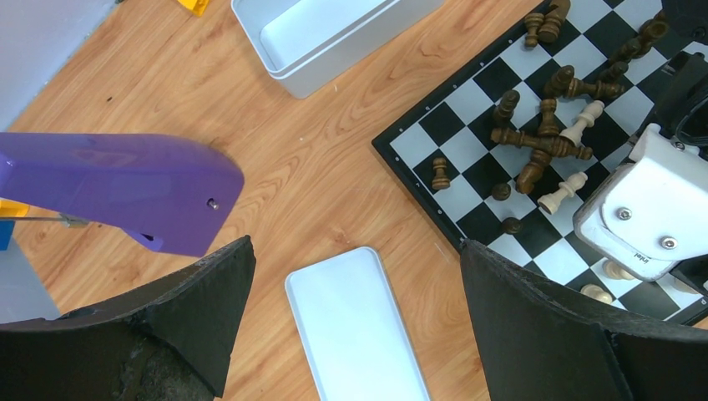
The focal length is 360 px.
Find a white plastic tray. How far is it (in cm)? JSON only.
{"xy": [362, 362], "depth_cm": 34.7}
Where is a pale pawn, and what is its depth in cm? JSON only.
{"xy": [594, 110], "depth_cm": 29.6}
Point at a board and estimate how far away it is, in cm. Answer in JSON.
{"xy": [443, 129], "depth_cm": 33.5}
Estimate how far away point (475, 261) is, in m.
0.131
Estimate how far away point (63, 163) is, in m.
0.235
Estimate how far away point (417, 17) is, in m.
0.359
